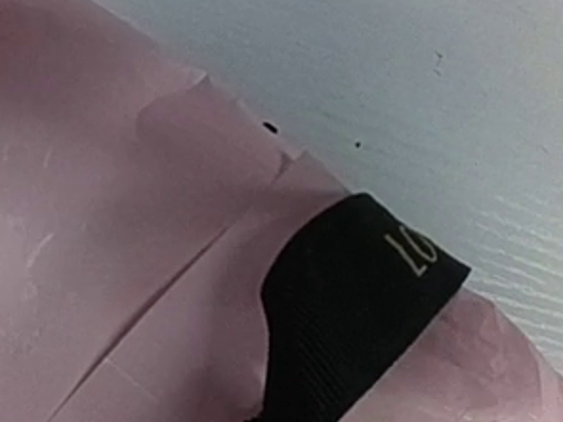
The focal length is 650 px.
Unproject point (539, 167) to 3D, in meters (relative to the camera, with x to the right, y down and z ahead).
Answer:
(0.075, -0.012, 0.179)

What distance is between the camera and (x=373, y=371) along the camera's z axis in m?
0.106

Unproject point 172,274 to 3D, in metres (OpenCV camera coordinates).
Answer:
(-0.019, 0.011, 0.110)

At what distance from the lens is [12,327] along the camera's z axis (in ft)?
0.332

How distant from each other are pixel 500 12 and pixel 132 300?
152mm

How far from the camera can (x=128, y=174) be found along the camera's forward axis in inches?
4.46

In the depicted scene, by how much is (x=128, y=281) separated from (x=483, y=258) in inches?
3.79

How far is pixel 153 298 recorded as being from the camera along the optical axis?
0.356 ft

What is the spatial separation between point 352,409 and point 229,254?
3.4 cm

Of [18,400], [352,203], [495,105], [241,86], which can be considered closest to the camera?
[18,400]

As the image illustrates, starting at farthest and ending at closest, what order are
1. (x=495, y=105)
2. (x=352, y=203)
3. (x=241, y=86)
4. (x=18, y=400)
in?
(x=495, y=105), (x=241, y=86), (x=352, y=203), (x=18, y=400)

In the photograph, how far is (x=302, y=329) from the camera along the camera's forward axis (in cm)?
10.6

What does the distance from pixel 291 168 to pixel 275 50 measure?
0.057 m

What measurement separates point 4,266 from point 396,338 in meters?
0.067

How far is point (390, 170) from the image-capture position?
0.164m

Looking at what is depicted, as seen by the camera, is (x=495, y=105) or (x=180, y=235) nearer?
(x=180, y=235)

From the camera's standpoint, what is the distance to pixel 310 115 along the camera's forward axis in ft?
0.534

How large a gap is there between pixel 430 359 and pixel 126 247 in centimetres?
5.7

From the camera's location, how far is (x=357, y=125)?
0.166m

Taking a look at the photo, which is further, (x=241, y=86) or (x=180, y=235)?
(x=241, y=86)

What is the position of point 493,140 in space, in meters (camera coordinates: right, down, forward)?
(0.060, -0.020, 0.177)

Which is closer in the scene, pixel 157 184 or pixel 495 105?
pixel 157 184

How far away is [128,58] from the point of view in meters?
0.120
